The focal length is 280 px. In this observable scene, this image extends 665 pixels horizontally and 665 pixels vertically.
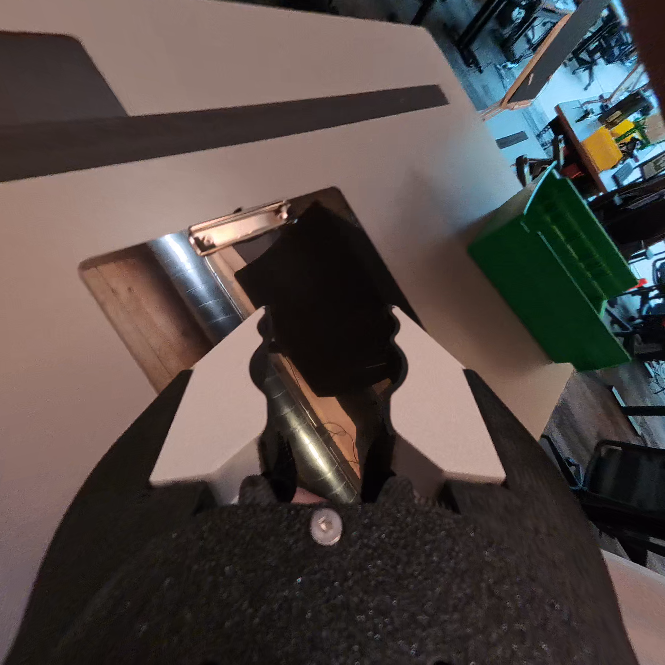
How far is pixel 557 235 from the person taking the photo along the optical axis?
1.759 feet

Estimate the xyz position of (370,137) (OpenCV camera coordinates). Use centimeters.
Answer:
(5.9, -30.2, 43.2)

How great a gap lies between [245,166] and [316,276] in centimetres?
14.8

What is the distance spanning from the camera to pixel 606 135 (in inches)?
80.06

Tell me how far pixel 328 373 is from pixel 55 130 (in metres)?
0.324

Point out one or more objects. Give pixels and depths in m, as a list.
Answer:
- metal clip (237, 230): 0.291 m
- white panel (251, 158): 0.323 m
- green crate (550, 287): 0.417 m
- shiny metal pipe (201, 287): 0.261 m

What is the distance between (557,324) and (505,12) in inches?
240.61

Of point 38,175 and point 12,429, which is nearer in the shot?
point 12,429

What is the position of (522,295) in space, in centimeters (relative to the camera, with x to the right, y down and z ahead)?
(30.9, -6.0, 45.3)

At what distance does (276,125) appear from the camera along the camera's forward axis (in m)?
0.352

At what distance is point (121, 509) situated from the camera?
55mm

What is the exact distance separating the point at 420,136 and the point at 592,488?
84.02 inches

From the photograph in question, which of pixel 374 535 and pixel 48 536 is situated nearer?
pixel 374 535

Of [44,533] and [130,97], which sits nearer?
[44,533]

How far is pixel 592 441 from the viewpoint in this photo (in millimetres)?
2427

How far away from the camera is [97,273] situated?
22.7 cm

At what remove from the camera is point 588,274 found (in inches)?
21.48

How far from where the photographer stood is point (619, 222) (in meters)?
2.588
